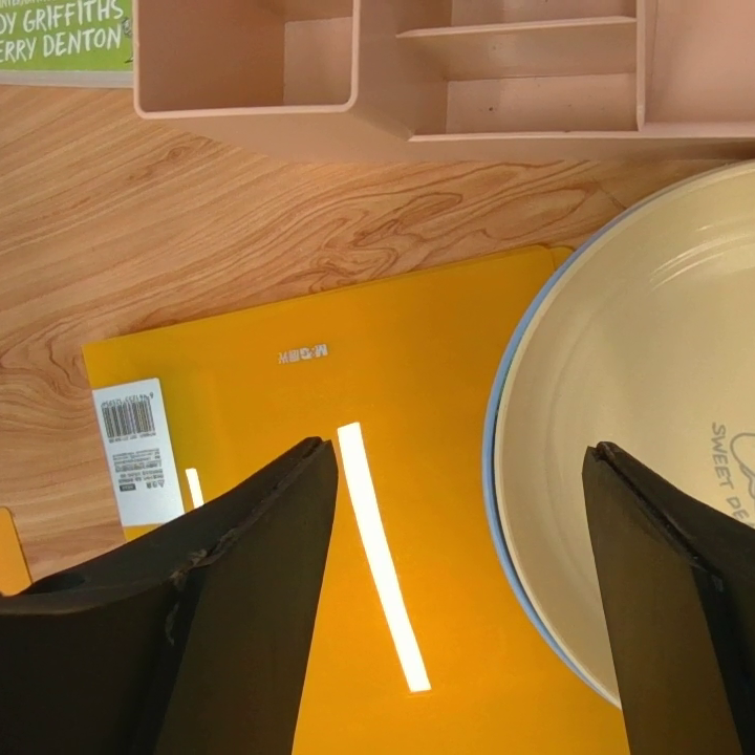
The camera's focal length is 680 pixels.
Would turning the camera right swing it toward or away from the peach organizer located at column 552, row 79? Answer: toward
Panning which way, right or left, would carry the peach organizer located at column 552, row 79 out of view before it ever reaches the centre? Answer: left
